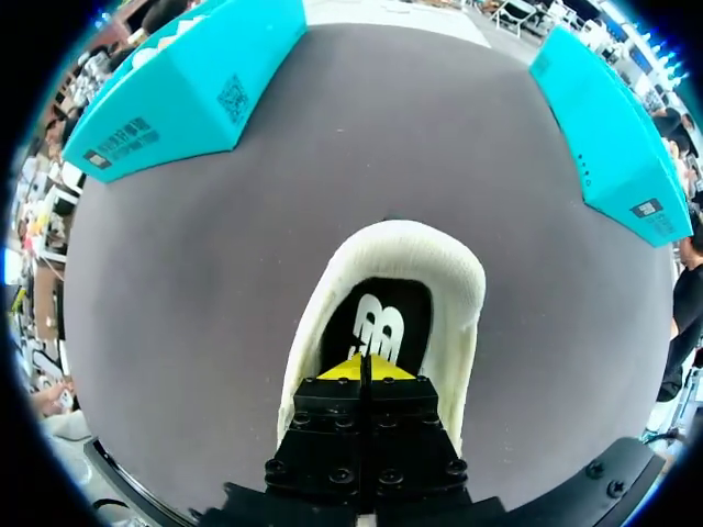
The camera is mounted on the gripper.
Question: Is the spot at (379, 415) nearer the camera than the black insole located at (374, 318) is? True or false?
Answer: True

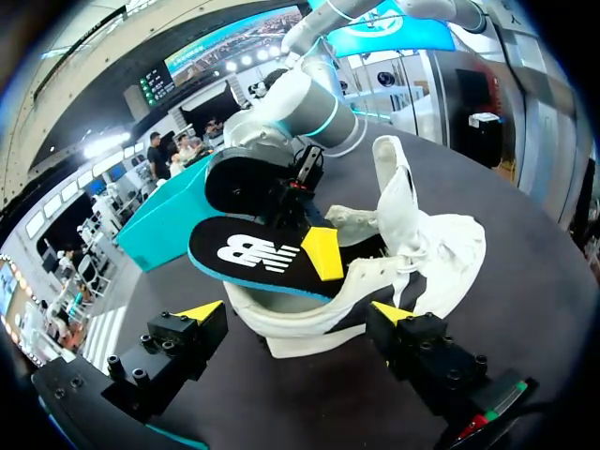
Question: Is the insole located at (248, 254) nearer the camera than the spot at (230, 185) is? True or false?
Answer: True

